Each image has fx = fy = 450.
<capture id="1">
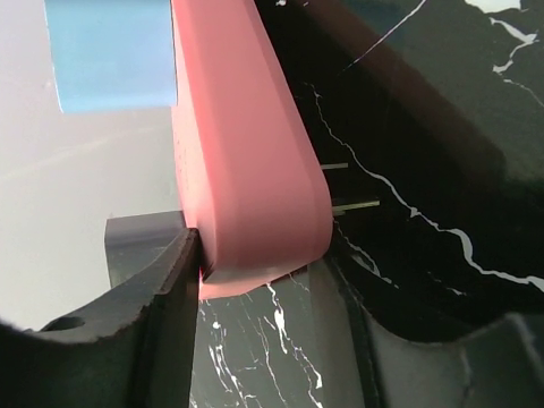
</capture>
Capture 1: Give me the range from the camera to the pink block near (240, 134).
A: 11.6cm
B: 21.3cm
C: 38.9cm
A
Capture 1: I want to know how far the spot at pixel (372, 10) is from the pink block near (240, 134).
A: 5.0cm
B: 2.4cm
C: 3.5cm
A
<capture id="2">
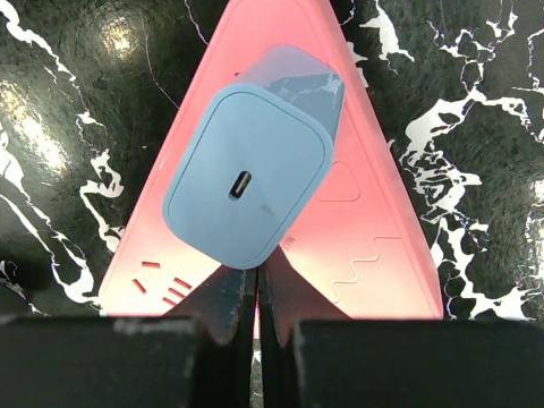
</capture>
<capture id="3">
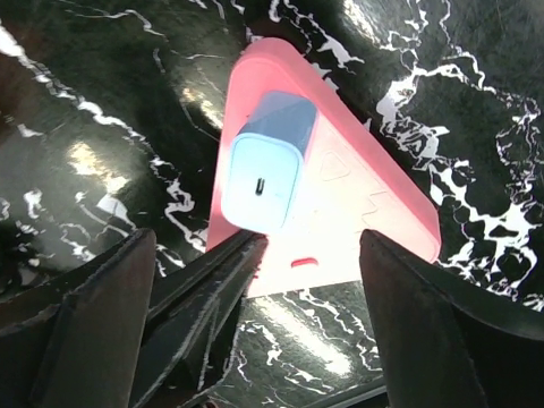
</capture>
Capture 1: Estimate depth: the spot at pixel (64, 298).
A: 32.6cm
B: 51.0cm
A
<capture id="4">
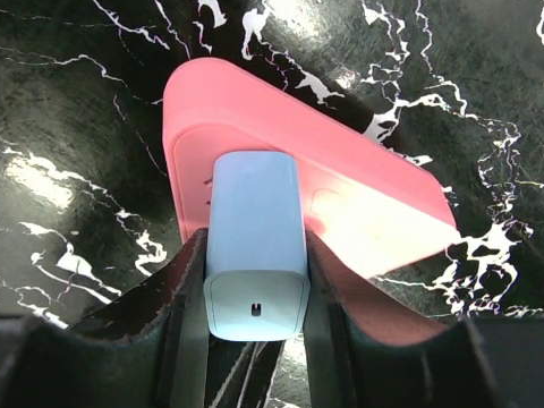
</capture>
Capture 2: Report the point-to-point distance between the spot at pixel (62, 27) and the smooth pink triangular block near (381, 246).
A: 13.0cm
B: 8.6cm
A
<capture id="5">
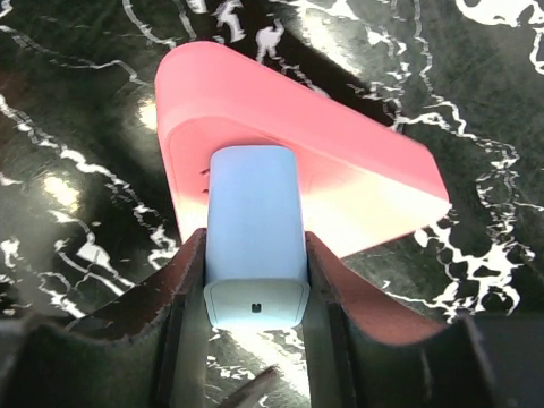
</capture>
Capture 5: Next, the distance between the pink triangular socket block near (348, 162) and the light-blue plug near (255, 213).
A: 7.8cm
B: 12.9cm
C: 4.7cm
C
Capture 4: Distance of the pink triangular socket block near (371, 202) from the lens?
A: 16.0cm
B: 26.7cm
A
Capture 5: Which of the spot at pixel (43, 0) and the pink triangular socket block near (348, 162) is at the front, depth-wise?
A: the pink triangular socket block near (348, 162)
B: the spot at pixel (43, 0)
A
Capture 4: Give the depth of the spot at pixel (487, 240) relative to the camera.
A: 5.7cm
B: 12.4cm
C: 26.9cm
C
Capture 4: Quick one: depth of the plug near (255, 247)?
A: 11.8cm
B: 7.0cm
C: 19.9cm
A
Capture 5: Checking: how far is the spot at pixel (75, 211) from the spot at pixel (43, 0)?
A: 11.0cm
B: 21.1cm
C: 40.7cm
A
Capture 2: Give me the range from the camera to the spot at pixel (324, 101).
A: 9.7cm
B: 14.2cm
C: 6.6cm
A
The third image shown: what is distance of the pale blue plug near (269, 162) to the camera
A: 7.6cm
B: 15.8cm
B
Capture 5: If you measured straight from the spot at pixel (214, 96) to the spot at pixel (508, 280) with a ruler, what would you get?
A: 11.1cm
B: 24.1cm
B
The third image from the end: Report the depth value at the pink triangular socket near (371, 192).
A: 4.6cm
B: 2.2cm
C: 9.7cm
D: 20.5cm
D
